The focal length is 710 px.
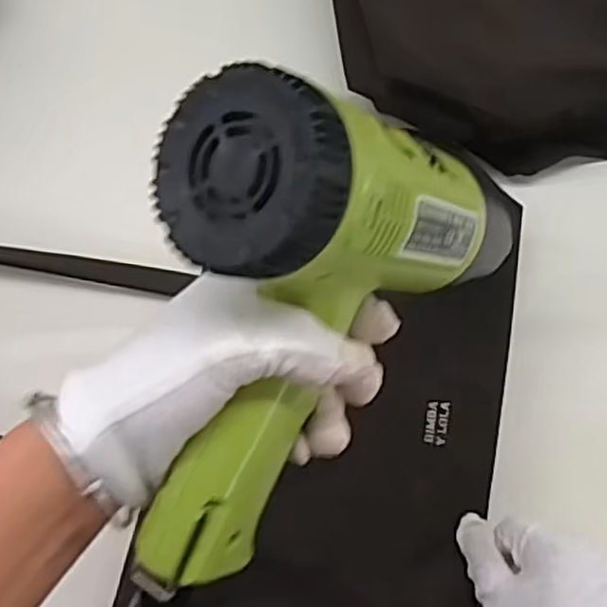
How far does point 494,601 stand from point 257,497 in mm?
202

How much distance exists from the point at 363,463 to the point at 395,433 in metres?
0.027

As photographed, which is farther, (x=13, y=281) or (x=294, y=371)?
(x=13, y=281)

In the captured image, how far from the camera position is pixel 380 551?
1.463 feet

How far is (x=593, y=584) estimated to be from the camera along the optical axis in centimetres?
40.0

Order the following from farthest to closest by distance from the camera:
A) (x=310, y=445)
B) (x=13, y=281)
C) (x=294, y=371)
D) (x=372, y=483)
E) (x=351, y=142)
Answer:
(x=13, y=281), (x=372, y=483), (x=310, y=445), (x=294, y=371), (x=351, y=142)

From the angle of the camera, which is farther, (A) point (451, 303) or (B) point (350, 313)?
(A) point (451, 303)

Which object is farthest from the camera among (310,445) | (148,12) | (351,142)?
(148,12)

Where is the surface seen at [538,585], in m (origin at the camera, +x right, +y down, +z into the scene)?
(0.132, 0.156, 0.396)

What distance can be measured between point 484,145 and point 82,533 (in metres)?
0.357

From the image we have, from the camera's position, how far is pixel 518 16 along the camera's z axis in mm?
474

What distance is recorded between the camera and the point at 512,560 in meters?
0.422

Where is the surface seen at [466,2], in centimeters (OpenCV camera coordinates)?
(11.6, -21.6, 47.8)

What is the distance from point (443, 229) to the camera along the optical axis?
0.287 m

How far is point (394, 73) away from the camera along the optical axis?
1.570ft

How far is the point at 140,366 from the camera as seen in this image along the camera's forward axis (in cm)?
26.5

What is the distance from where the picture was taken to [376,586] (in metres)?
0.442

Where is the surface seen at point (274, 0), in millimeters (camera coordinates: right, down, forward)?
(-30, -312, 710)

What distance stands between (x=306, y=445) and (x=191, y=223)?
4.37 inches

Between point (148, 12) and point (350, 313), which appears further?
point (148, 12)

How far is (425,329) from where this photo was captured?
0.463 m

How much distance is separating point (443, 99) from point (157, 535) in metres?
0.339

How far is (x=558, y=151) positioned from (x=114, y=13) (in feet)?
1.469
